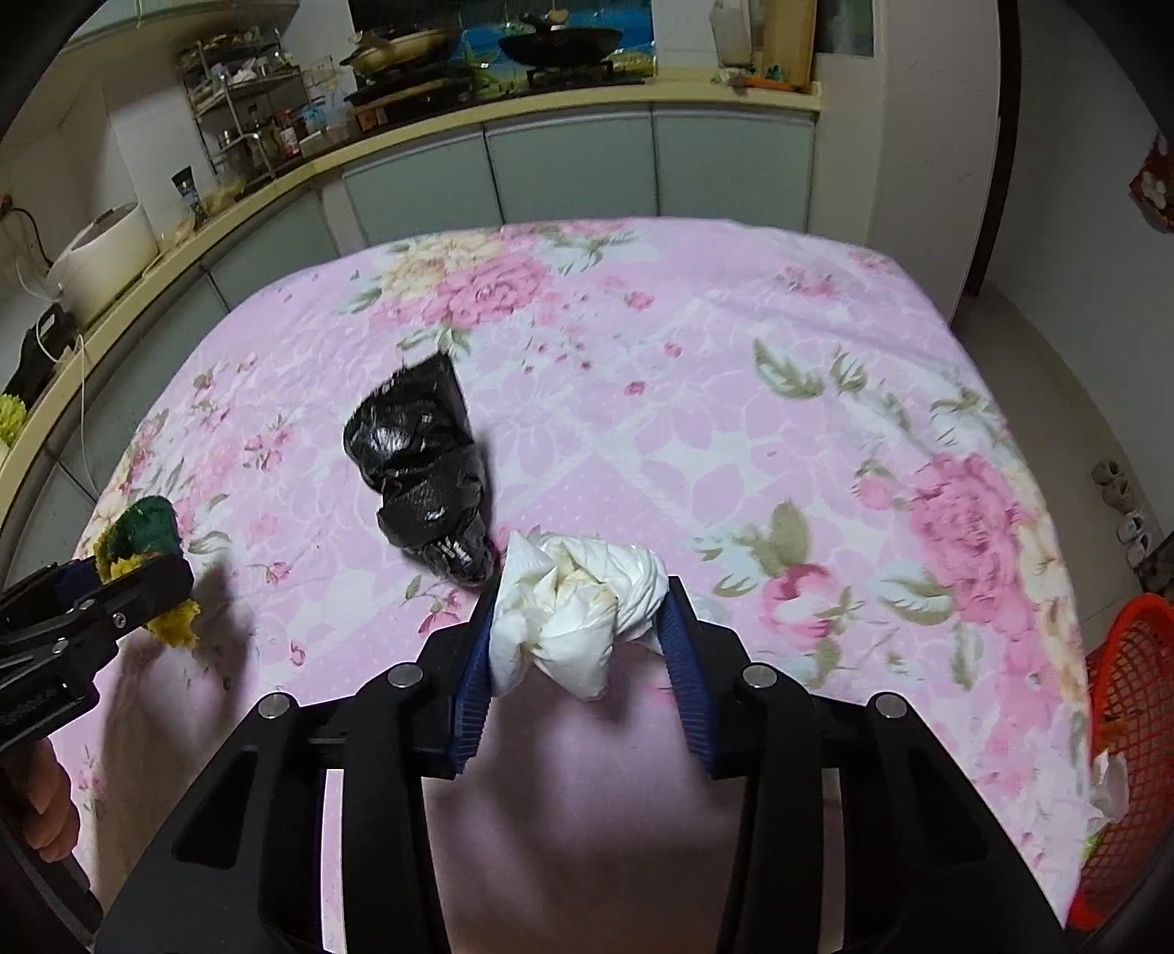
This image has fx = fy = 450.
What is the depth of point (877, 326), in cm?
21.3
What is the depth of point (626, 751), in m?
0.11
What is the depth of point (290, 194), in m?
0.69
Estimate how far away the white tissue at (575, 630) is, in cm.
11.2
